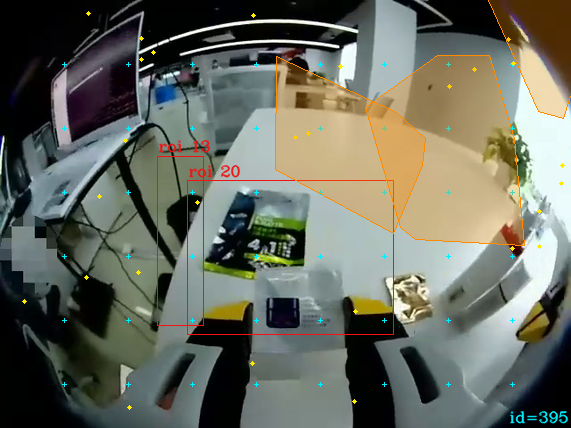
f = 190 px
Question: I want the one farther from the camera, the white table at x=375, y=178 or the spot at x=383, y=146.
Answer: the spot at x=383, y=146

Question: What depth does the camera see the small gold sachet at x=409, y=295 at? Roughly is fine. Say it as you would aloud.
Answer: eighteen centimetres

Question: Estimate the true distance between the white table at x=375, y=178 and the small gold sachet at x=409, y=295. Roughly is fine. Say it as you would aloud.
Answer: twenty-six centimetres

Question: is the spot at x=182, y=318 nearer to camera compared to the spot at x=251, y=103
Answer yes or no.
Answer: yes

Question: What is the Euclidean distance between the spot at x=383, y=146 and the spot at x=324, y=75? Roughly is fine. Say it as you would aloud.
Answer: four hundred sixty-seven centimetres

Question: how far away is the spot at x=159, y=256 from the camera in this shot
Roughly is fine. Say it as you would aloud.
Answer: one hundred five centimetres

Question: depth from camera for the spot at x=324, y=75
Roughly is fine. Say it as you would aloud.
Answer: three hundred eighty centimetres

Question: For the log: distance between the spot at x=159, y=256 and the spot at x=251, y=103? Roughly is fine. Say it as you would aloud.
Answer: one hundred fifteen centimetres

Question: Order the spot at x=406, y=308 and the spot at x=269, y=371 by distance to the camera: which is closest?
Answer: the spot at x=269, y=371

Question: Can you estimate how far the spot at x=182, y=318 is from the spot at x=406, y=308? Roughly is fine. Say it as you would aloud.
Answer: twenty-five centimetres

